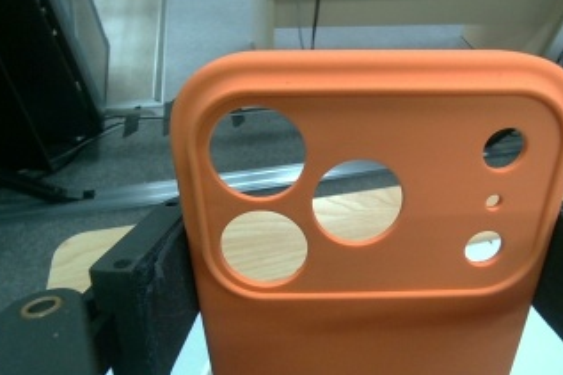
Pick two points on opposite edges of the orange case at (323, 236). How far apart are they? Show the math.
True span ≈ 7.5 cm
Endpoints: (189, 236), (549, 236)
Span in the image = 549 - 189 = 360 px
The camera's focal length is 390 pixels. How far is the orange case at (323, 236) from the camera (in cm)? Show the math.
Depth = focal length · true span / span in the image = 390 · 7.5 / 360 = 8.1 cm
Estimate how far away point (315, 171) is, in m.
0.073
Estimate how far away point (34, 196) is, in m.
1.128
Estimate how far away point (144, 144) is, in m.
1.383
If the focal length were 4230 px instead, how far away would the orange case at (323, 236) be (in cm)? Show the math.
Depth = focal length · true span / span in the image = 4230 · 7.5 / 360 = 88.1 cm
